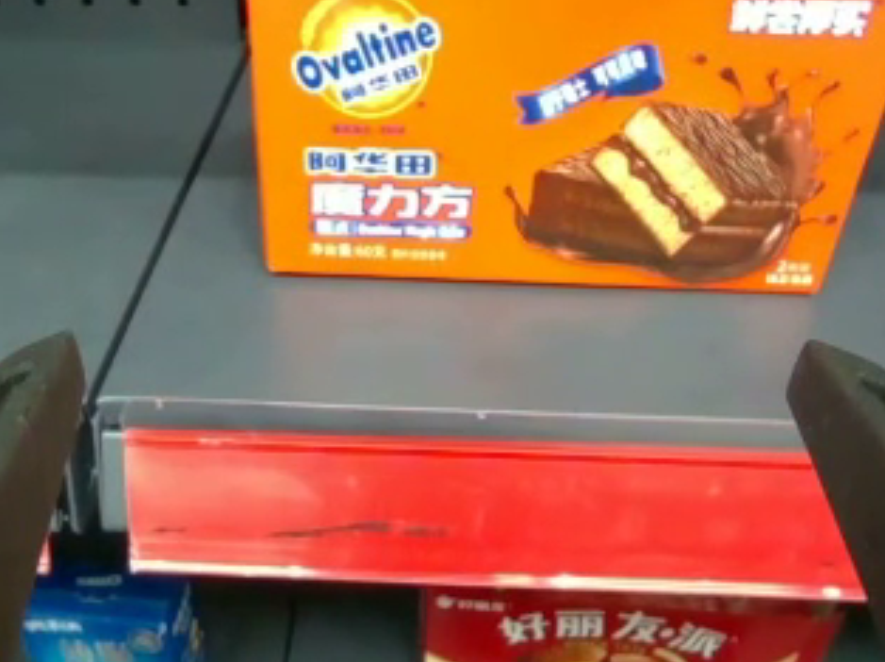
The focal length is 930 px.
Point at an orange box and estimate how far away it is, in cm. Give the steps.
Position in the image: (589, 97)
Opposite edges: (254, 88), (884, 107)
Apparent span = √((884 − 254)² + (107 − 88)²) = 630 px
Actual span ≈ 18.1 cm
Depth = focal length × actual span ÷ apparent span = 930 × 18.1 ÷ 630 = 26.7 cm
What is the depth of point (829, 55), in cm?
25.5
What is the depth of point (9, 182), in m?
0.357
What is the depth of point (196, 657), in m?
0.628
